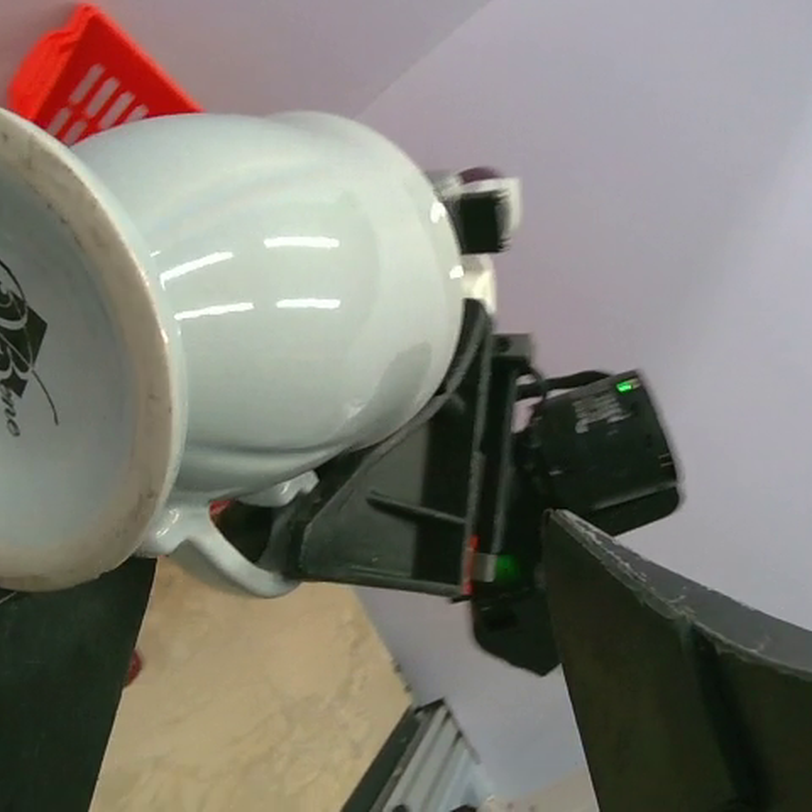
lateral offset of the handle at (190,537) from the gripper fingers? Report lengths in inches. Around 1.0 in to the left.
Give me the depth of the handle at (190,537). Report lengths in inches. 4.6 in, roughly.
